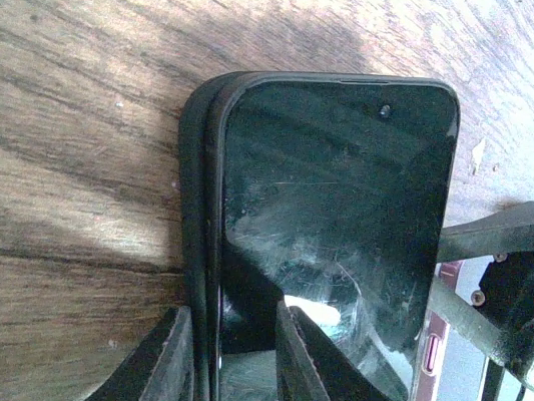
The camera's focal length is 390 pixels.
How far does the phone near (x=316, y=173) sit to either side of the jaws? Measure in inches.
0.8 inches right
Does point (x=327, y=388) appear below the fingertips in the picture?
yes
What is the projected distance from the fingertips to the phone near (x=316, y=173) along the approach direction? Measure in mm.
16 millimeters
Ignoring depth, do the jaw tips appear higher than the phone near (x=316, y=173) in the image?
no
